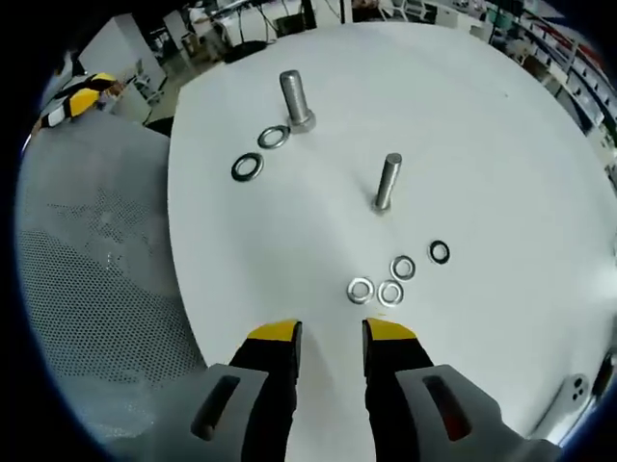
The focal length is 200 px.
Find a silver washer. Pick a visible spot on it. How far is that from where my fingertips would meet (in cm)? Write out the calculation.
Where the fingertips would meet: pixel (340, 313), depth ≈ 12.8 cm
Silver washer: pixel (359, 281), depth ≈ 14.0 cm
Ahead = object depth − fingertip depth = 14.0 − 12.8 = 1.2 cm
Right of the fingertips ≈ 1.4 cm
Down from the fingertips ≈ -1.9 cm
Distance = √(ahead² + right² + down²) = √(1.2² + 1.4² + (-1.9)²) = 2.6 cm
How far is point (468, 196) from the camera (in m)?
0.15
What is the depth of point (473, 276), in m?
0.13
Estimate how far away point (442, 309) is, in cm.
12.5
